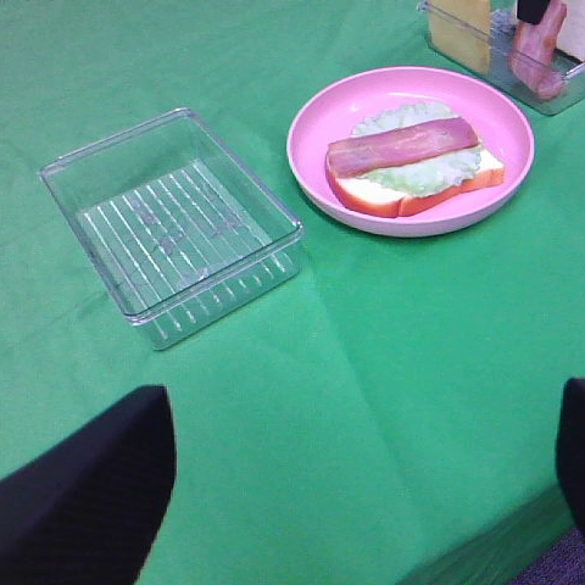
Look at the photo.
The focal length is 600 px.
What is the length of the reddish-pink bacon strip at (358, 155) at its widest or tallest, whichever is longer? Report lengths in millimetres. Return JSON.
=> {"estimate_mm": 127}
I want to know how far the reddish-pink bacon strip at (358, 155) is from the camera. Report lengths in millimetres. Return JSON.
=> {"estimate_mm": 508}
